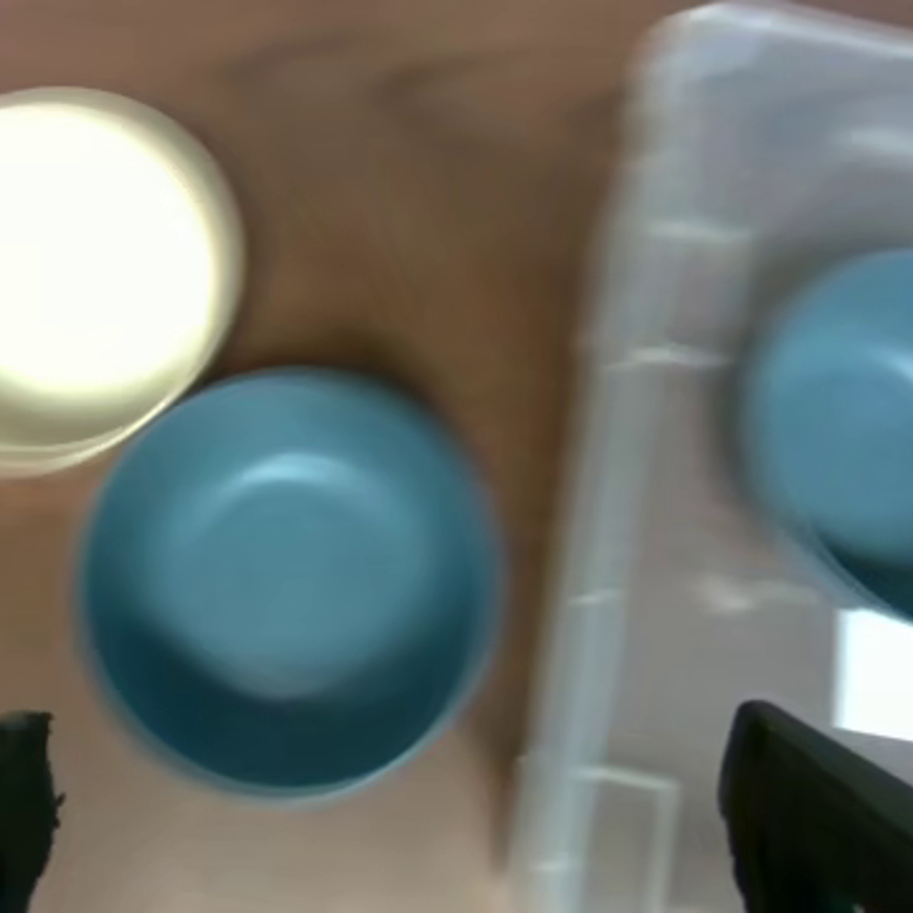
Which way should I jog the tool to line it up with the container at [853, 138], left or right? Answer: right
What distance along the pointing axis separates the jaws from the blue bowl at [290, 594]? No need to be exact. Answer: 25cm
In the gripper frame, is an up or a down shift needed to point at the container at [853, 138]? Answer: up
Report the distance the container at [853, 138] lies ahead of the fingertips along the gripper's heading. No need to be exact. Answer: 29cm
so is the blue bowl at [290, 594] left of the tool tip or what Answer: yes
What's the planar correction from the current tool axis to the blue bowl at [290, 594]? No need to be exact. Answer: left: 4cm, down: 16cm
